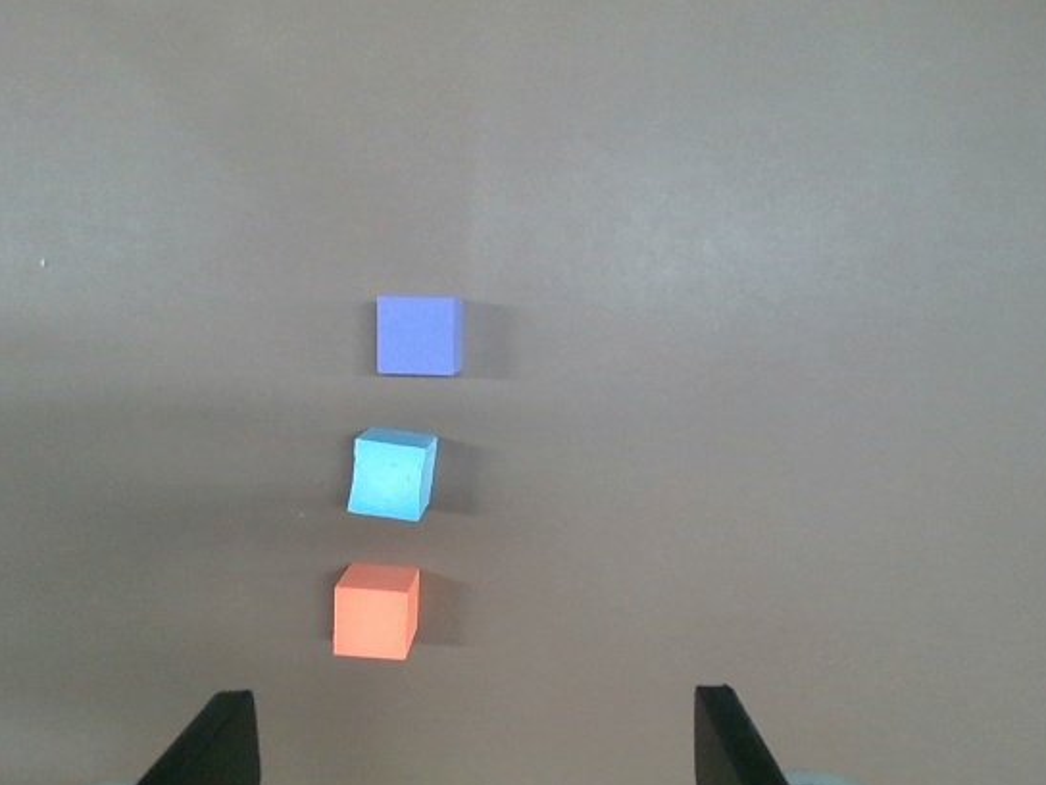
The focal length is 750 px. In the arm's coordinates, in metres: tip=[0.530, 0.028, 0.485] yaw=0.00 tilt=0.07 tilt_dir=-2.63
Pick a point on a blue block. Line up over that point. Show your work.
Blue block: pixel (395, 460)
Going straight down, the gripper lands at: (542, 415)
Offset right in the picture: about -0.117 m
Offset up in the picture: about -0.029 m
Picture right, in the arm's axes = (cos(yaw), sin(yaw)) = (cos(0.00), sin(0.00)) = (1.000, 0.000)
Picture up, in the arm's axes = (-sin(yaw), cos(yaw)) = (0.000, 1.000)
Move = offset right * picture right + offset up * picture up = -0.117 * (1.000, 0.000) + (-0.029) * (0.000, 1.000) = (-0.117, -0.029) m
New position = tip + move = (0.530, 0.028) + (-0.117, -0.029) = (0.413, -0.001) m
Length of the move = sqrt((-0.117)^2 + (-0.029)^2) = 0.121 m
Already lined up (within 0.02 m)? 0.121 >= 0.02, so no
